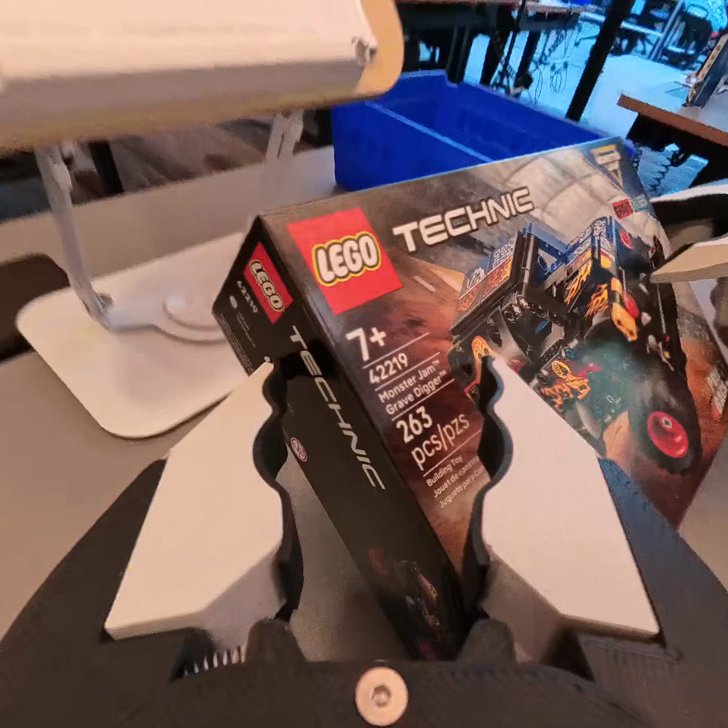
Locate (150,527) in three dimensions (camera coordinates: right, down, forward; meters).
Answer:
(-0.038, 0.030, 0.074)

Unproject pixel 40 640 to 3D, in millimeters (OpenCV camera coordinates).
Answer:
(-45, 39, 57)

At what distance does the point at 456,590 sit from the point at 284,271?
0.109m

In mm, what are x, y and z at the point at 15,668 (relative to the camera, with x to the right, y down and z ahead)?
(-46, 41, 54)

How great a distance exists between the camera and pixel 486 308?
0.161 metres

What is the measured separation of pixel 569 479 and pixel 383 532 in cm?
7.9

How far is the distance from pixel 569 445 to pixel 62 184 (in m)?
0.253

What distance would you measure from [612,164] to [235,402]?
0.252 metres

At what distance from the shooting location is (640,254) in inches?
9.27

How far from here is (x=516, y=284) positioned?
173mm

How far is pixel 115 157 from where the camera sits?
2.200 meters

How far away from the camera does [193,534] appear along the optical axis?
72mm

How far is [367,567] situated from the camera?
0.161 m

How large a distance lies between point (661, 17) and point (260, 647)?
20.770ft

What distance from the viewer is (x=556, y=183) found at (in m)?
0.209

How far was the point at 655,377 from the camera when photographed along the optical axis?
210mm

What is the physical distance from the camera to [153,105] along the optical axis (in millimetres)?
209

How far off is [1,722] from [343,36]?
0.337m
